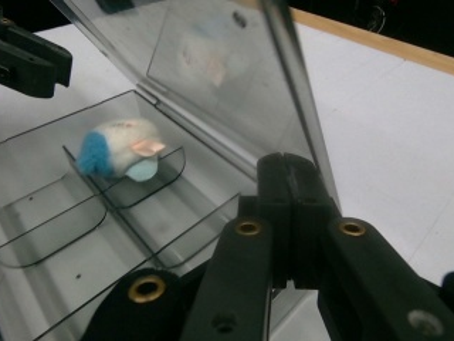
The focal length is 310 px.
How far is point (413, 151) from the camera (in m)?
0.252
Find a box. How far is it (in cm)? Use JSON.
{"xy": [63, 229], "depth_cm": 19.1}
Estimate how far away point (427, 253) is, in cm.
18.4
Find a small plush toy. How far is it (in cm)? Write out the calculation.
Location: (121, 148)
Opposite edges: (117, 177), (124, 119)
Size in pixels = √((124 - 117)² + (177 - 119)²) = 58 px
Real size ≈ 3.8 cm
Distance = focal length · real size / size in pixels = 310 · 3.8 / 58 = 20.3 cm
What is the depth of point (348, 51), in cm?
38.6
